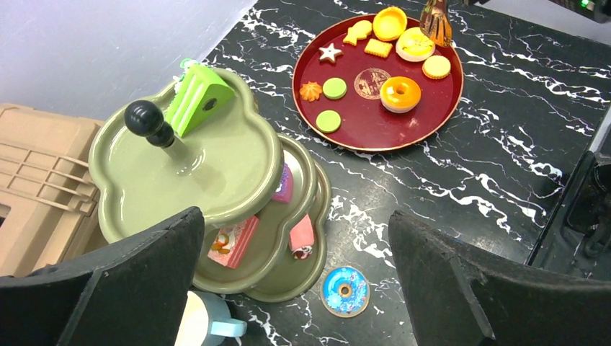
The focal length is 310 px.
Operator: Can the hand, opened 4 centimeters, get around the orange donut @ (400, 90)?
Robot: No
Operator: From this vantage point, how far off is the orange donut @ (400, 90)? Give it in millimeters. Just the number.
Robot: 540
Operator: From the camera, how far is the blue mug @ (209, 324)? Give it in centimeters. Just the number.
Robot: 37
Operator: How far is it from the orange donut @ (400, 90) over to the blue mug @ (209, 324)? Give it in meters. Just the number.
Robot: 0.46
